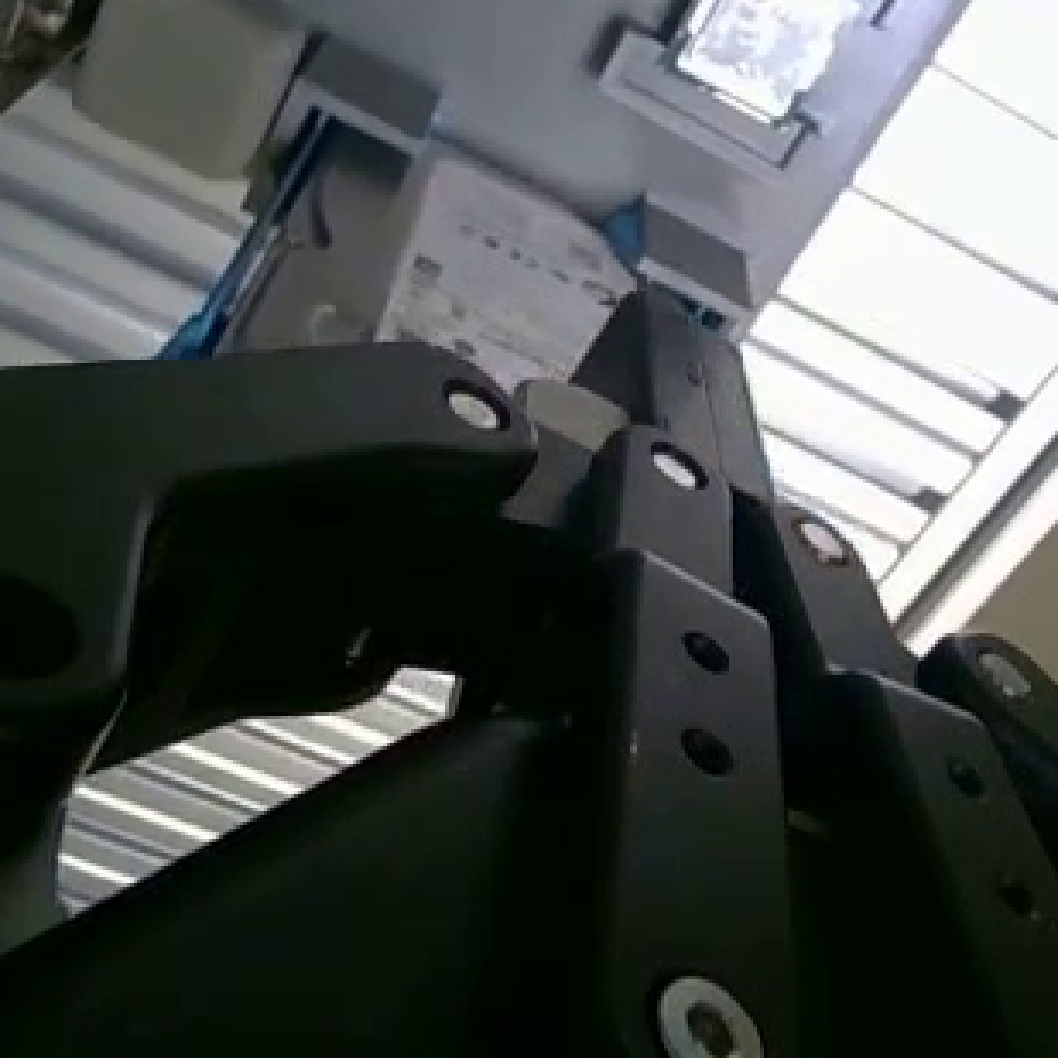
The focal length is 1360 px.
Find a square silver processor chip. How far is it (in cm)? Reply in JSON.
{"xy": [768, 22], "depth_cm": 33.0}
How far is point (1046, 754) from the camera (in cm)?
10.6
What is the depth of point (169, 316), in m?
0.40
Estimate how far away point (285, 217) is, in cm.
28.9
